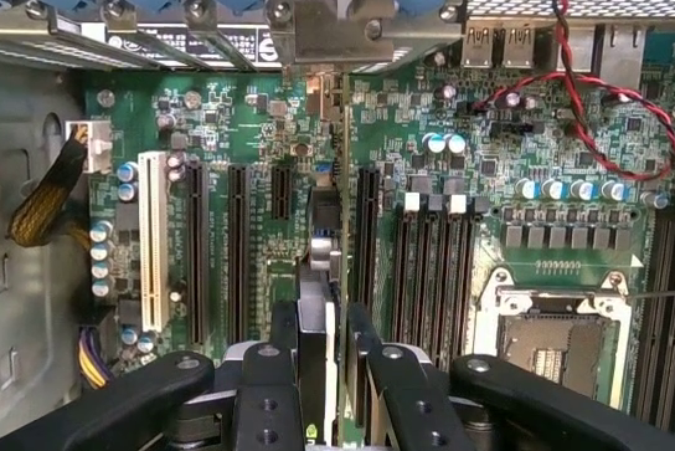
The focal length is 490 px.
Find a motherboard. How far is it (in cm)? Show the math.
Position in the image: (490, 240)
Edges: (90, 204), (651, 245)
Size in pixels = √((651 − 90)² + (245 − 204)²) = 562 px
Physical size ≈ 27.4 cm
Depth = focal length × physical size / size in pixels = 490 × 27.4 / 562 = 23.9 cm
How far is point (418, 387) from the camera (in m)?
0.095
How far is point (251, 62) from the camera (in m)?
0.205
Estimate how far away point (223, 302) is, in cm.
24.4
